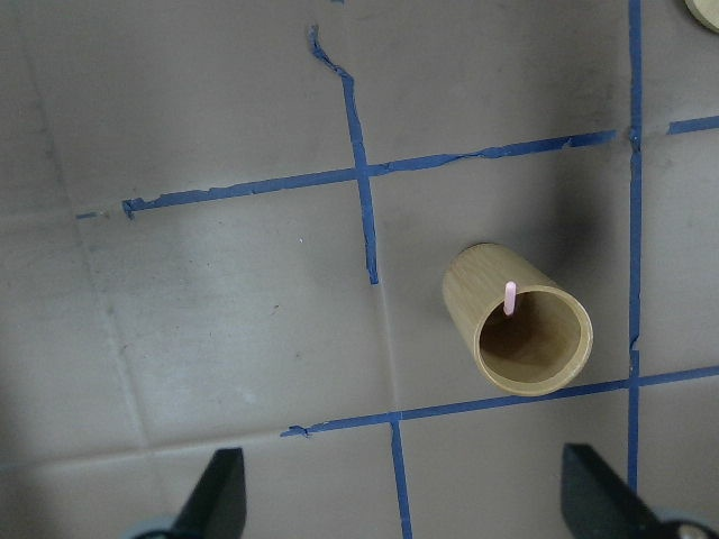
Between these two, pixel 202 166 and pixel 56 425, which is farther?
pixel 56 425

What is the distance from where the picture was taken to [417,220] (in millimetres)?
456

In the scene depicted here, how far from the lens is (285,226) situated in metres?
0.45

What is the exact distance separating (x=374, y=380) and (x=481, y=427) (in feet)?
0.39

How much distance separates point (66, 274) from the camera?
0.46 m

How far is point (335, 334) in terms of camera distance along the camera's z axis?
482 mm

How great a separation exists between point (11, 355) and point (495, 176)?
1.544 ft

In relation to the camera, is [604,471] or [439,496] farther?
[439,496]

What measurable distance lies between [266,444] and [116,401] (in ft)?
0.49

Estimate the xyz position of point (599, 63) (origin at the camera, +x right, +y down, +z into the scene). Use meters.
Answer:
(0.192, -0.167, 0.426)

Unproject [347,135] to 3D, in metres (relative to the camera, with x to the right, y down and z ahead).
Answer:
(-0.015, -0.110, 0.435)

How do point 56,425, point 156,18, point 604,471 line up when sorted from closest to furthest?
point 604,471, point 156,18, point 56,425

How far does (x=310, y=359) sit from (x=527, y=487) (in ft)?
0.87

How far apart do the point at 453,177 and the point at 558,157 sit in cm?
9.2

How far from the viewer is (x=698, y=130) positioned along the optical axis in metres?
0.44

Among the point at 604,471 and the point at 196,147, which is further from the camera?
the point at 196,147

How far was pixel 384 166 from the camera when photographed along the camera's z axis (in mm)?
443

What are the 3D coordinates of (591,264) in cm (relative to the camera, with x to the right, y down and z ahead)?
(20.5, -0.1, 47.2)

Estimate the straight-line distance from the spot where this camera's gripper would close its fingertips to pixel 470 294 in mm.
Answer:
239

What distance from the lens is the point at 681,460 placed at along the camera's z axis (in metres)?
0.53

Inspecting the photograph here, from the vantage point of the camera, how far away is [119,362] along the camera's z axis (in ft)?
1.59

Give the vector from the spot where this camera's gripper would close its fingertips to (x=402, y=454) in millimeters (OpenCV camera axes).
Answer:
(26, 128, 360)

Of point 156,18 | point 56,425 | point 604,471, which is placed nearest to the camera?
point 604,471

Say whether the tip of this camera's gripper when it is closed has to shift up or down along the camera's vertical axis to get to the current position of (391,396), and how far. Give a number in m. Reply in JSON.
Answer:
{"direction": "down", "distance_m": 0.067}

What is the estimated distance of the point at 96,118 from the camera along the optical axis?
0.42 meters

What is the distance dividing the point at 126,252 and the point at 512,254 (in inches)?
13.14

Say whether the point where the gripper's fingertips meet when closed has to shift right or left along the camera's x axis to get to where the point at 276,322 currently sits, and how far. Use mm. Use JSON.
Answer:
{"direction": "left", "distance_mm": 93}
